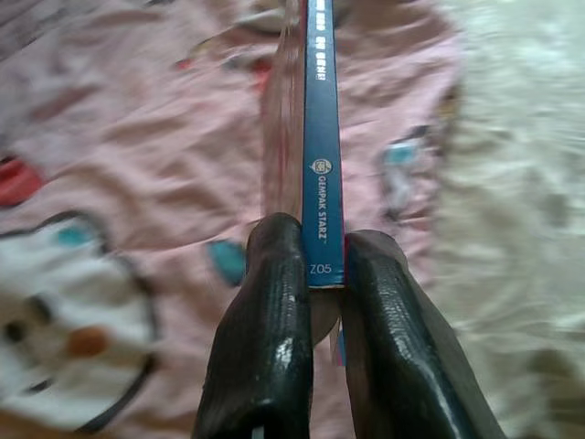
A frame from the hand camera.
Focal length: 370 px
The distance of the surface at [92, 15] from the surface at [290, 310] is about 23.6 inches.
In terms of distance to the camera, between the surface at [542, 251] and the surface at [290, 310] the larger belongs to the surface at [542, 251].
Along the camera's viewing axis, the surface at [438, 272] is 13.8 inches out.
